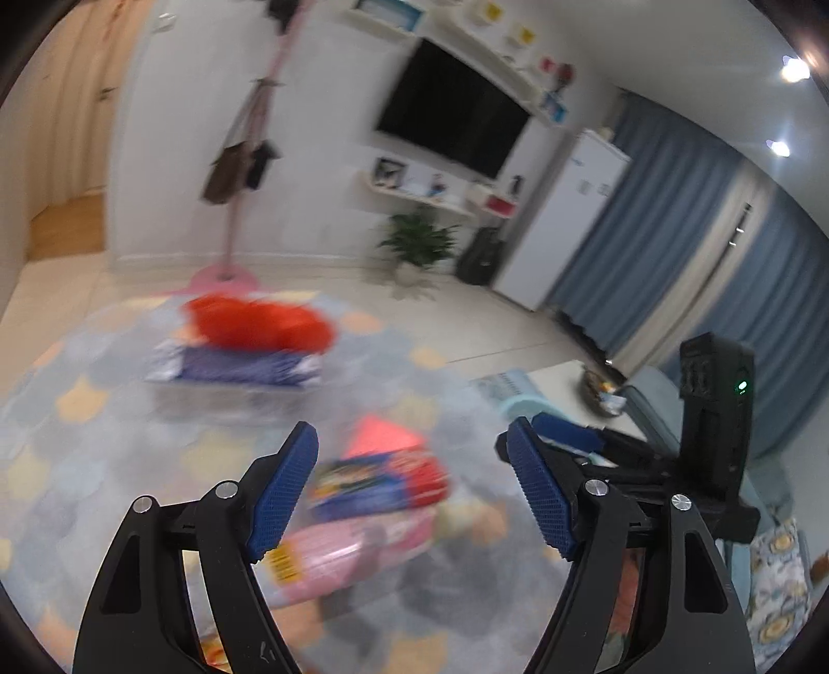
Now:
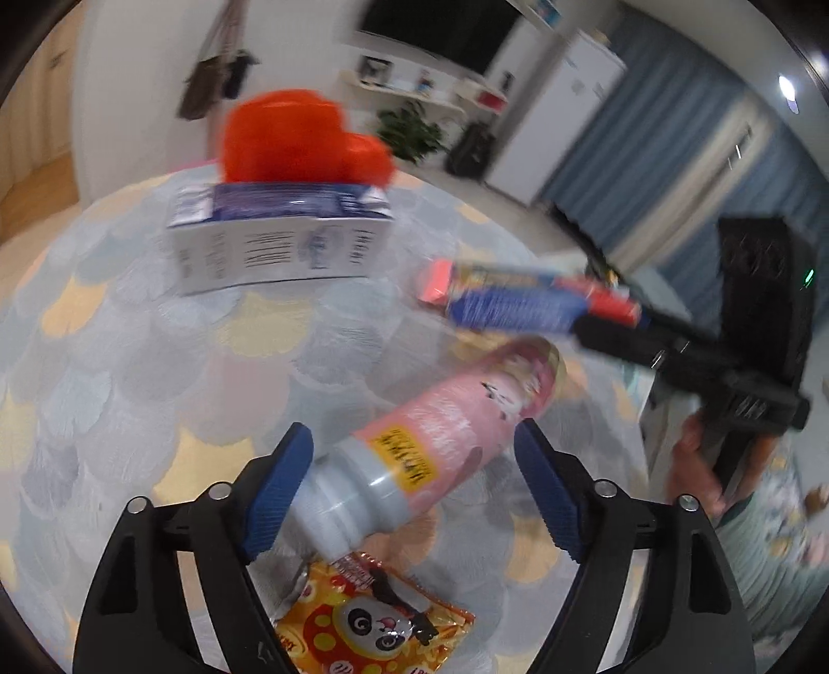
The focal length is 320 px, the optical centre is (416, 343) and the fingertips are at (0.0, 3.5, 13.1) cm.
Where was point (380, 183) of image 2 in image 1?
[318, 348]
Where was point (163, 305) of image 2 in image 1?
[148, 423]
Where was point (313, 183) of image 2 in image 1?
[257, 353]
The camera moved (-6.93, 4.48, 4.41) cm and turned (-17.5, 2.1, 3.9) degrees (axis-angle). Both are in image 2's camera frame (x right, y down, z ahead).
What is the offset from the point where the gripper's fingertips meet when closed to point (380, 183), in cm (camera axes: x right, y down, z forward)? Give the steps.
Same point in image 1: (318, 348)
Lens distortion: small
With the camera's turn undone = (318, 348) rotated by (17.5, -2.1, -3.9) degrees = (298, 255)
Shift in x = 298 - 380 = -82 px
Pixels from centre = 298 - 416 = -118 px
Depth = (focal length × move right - pixels from centre × move ahead) / shift = (320 × (-6.93) - (-118) × 4.41) / (-82) = (-2217.6 - (-520.38)) / (-82) = -1697.22 / (-82) = 20.7 cm
Right of the camera ≈ -2.6 cm
Down from the camera ≈ -11.4 cm
Offset = (right, down, depth) - fingertips = (-2.6, -11.4, 20.7) - (0.0, 3.5, 13.1) = (-2.6, -14.9, 7.6) cm
Would closing now pinch that exact spot? no
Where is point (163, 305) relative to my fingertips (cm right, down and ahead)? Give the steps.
Same point in image 1: (148, 423)
Lens distortion: too large to triangulate
Estimated depth ≈ 14.3 cm
Right of the camera ≈ -14.8 cm
Down from the camera ≈ -2.2 cm
Offset = (right, down, depth) - fingertips = (-14.8, -2.2, 14.3) - (0.0, 3.5, 13.1) = (-14.8, -5.7, 1.2) cm
Would closing now pinch that exact spot? no
